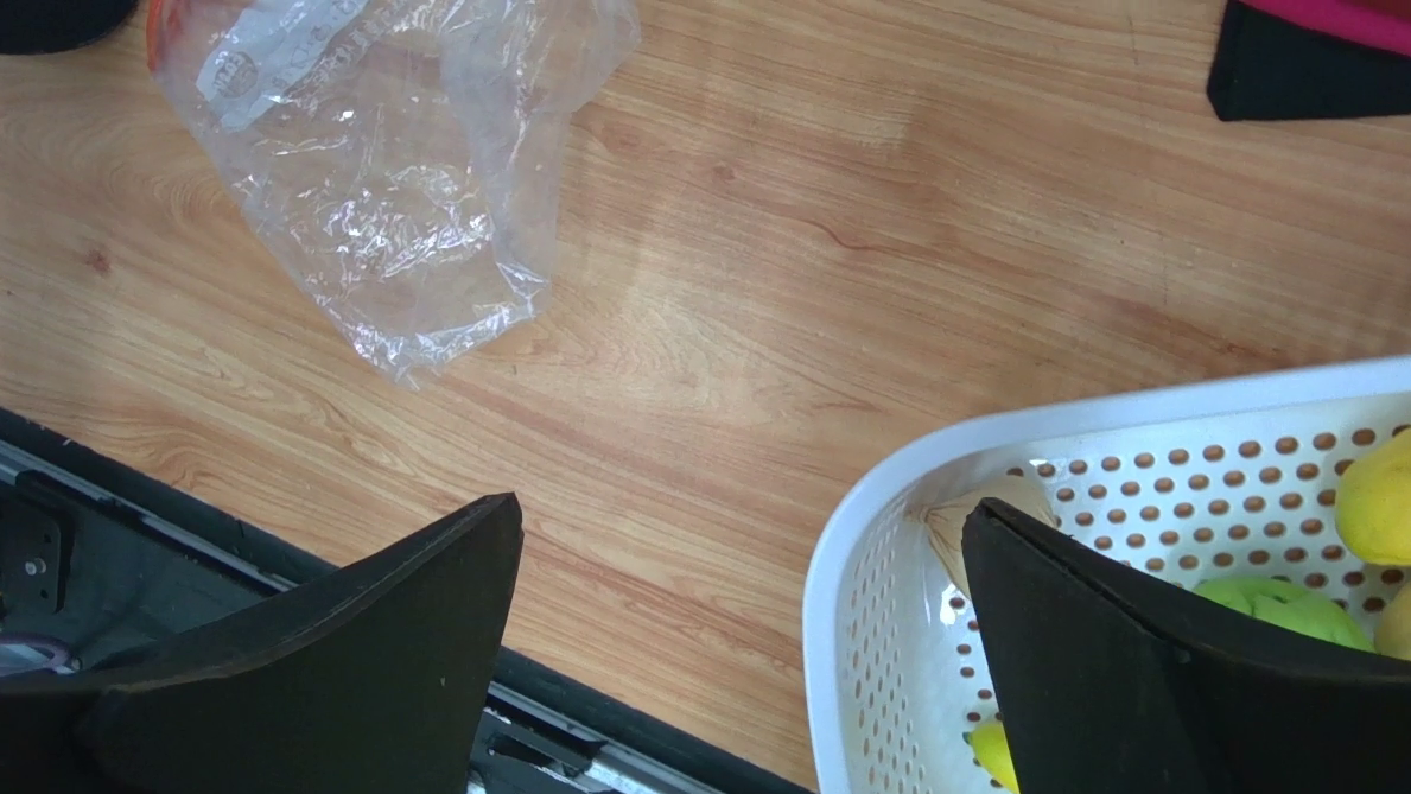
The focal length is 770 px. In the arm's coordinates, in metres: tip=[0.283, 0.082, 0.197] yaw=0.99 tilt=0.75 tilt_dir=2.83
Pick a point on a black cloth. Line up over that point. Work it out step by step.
Black cloth: at (1290, 72)
Where the gripper would land: (851, 395)
Gap right in the image ≈ 0.146 m
Gap up in the image ≈ 0.114 m
Image right, in the arm's axes = (cos(yaw), sin(yaw)) = (cos(0.99), sin(0.99)) = (0.549, 0.836)
Image up, in the arm's axes = (-sin(yaw), cos(yaw)) = (-0.836, 0.549)
Move = gap right · image right + gap up · image up = 0.146 · (0.549, 0.836) + 0.114 · (-0.836, 0.549) = (-0.015, 0.185) m
Goal = tip + move = (0.283, 0.082) + (-0.015, 0.185) = (0.268, 0.267) m
Length of the move = √((-0.015)² + 0.185²) = 0.186 m
Already lined up (within 0.02 m)? 0.186 ≥ 0.02, so no
